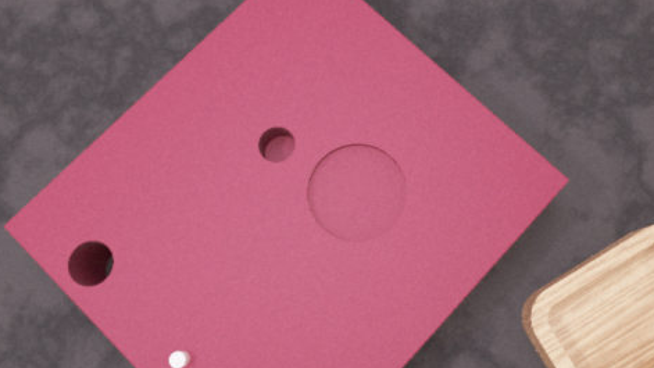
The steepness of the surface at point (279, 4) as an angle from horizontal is 0 degrees.
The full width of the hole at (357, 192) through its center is 5.1 cm.
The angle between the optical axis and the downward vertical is 12 degrees.
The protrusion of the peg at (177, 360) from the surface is 0.7 cm.
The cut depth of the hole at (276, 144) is 2.0 cm.
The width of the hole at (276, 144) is 1.9 cm.
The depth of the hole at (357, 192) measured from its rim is 0.4 cm.
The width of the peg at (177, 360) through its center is 0.7 cm.
